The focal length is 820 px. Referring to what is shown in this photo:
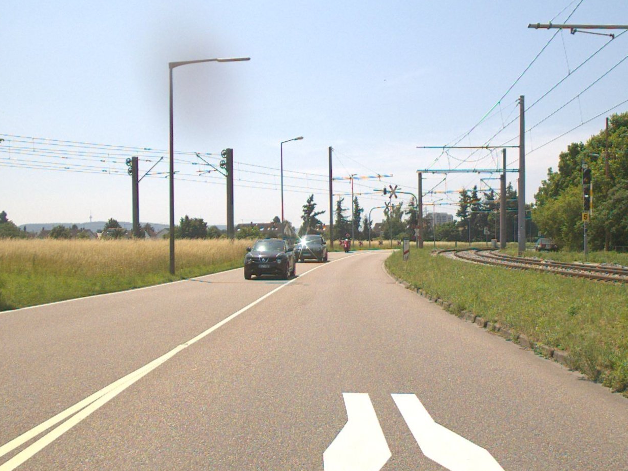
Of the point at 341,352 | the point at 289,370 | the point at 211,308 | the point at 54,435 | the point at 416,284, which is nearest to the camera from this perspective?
the point at 54,435

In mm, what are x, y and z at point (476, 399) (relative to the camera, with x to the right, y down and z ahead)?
(1676, 1616, 8413)

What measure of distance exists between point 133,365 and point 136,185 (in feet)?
179

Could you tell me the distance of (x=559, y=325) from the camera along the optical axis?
12.6 meters

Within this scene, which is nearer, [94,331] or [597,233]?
[94,331]

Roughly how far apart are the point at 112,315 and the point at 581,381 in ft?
35.6

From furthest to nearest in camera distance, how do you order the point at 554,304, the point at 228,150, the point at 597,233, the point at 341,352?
the point at 597,233 → the point at 228,150 → the point at 554,304 → the point at 341,352

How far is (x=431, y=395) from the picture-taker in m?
8.59

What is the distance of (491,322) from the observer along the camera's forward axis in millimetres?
15316

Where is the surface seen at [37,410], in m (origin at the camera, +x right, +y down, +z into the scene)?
(-2.59, 1.57, 7.77)

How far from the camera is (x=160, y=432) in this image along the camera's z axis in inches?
269

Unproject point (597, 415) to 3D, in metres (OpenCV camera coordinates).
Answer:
(2.71, 1.64, 7.75)

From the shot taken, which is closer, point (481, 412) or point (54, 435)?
point (54, 435)

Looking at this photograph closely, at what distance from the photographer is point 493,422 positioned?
7.33m

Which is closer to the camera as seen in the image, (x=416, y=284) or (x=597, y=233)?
(x=416, y=284)

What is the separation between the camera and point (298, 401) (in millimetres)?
8149

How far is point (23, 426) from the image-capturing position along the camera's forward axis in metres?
7.10

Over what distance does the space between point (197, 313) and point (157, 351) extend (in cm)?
625

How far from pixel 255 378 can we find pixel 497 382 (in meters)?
2.82

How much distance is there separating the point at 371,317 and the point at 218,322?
10.9 feet

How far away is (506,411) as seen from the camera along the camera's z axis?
7860 mm

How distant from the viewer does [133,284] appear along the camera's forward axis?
28599 millimetres

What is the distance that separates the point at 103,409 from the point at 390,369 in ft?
12.8
